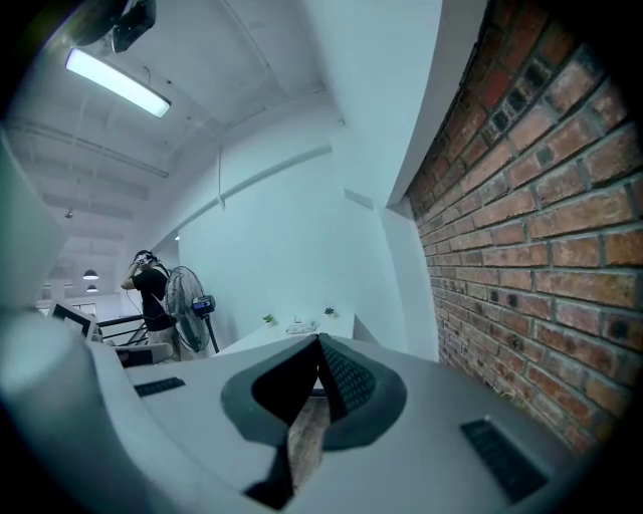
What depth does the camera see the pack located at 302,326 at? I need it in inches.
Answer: 35.1
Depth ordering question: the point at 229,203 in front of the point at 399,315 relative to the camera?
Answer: No
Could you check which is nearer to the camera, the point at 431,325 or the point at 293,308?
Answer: point at 431,325
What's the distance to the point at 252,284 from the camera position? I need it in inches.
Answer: 49.5
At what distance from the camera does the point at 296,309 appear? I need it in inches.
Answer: 45.2
